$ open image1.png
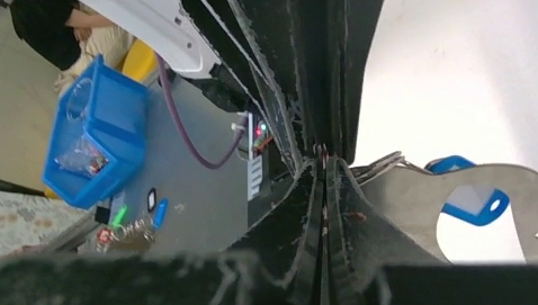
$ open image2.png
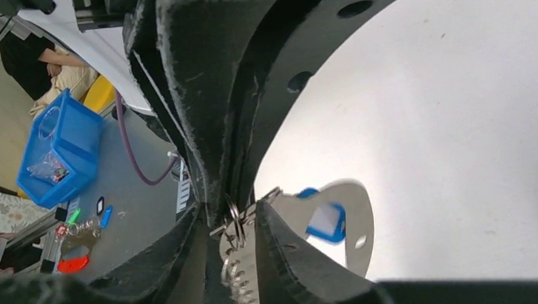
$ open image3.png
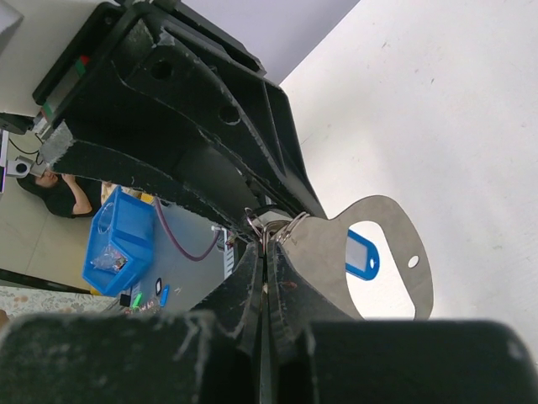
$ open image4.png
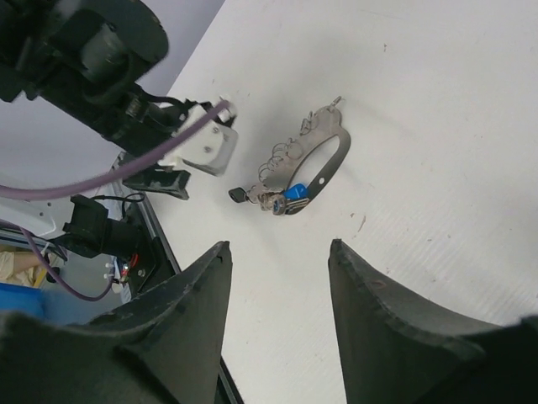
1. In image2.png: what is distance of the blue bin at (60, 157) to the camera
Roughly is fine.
75 centimetres
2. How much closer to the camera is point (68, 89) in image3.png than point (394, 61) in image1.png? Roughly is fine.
38 centimetres
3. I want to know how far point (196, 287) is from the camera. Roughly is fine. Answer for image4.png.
10 centimetres
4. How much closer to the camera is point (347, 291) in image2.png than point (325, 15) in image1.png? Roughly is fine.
6 centimetres
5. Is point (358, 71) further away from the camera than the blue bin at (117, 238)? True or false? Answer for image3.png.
False
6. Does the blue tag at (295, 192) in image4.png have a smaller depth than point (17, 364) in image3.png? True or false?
False
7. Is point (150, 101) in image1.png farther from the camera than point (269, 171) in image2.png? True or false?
True
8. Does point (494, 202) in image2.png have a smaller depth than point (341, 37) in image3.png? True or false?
True
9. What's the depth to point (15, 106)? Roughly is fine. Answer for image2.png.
249 centimetres
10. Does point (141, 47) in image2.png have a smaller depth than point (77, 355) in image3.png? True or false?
False
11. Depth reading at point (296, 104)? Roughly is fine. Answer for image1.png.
14 centimetres
